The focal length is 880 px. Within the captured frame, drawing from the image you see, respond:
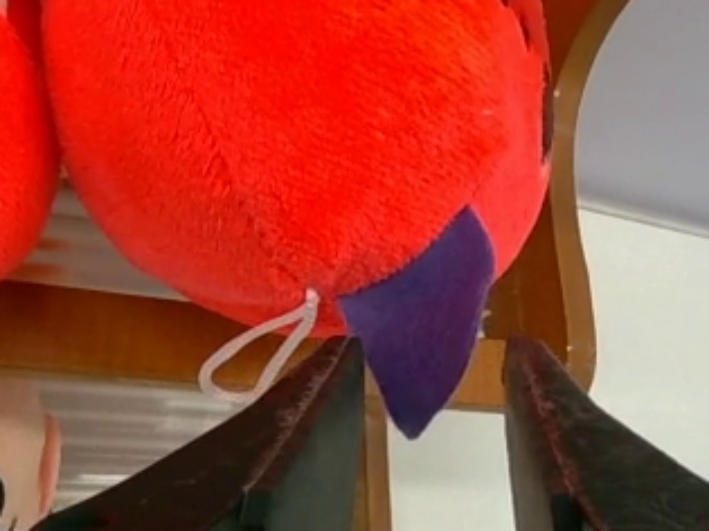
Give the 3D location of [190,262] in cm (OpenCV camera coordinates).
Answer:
(-2.7, -0.1, 15.2)

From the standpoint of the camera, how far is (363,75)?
137 mm

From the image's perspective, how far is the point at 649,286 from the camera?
0.509m

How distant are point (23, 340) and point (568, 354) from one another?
137 millimetres

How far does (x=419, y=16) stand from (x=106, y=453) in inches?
10.07

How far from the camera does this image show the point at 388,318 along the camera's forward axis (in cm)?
14.7

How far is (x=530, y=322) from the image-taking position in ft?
0.830

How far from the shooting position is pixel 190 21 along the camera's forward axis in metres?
0.137

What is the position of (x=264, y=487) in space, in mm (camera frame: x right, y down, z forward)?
(-8, 21, 86)

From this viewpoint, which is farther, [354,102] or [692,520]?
[354,102]

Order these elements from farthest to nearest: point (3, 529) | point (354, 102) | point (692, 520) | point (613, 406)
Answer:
point (613, 406), point (3, 529), point (354, 102), point (692, 520)

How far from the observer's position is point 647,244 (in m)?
0.522

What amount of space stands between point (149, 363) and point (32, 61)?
76 millimetres

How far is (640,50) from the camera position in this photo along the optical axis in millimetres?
390

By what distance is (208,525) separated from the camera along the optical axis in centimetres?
7.4

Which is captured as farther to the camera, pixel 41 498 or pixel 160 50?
pixel 41 498

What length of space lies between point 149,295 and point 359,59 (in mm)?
97

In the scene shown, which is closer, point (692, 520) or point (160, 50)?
point (692, 520)

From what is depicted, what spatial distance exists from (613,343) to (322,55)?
0.381 m

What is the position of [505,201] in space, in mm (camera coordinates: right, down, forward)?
(27, -11, 153)

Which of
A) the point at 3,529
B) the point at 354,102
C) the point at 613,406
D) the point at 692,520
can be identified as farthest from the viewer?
the point at 613,406

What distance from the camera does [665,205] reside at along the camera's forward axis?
20.80 inches

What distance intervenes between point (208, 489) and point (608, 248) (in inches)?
17.77
